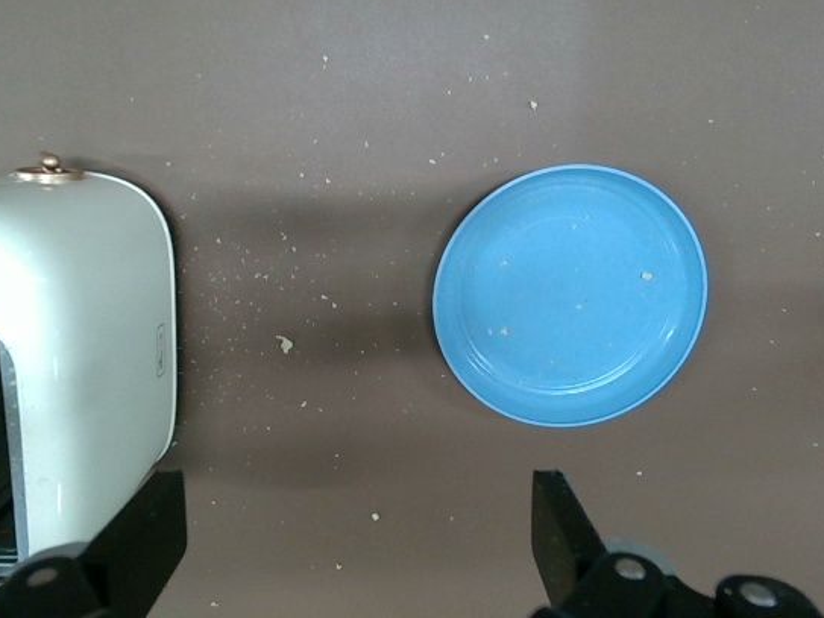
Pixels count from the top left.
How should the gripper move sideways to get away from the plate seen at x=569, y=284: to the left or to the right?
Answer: Left.
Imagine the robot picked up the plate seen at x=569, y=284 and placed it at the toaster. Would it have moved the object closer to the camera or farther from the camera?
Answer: Closer.
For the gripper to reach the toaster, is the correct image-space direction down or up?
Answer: Up.
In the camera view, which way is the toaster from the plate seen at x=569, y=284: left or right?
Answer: Left.
